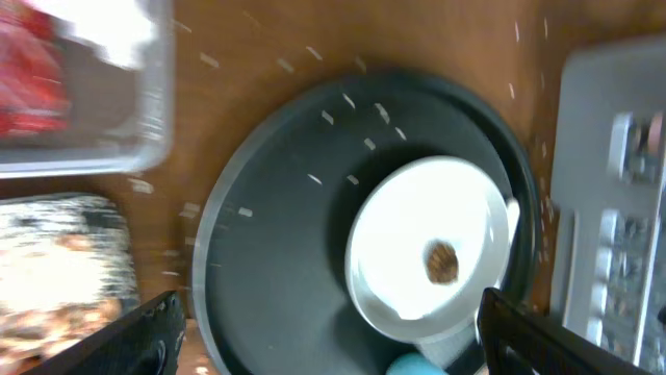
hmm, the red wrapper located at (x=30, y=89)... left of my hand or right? left
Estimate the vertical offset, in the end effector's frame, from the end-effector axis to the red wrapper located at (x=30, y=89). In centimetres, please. up 3.2 cm
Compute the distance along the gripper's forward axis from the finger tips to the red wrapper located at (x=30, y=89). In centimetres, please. approx. 16.3 cm
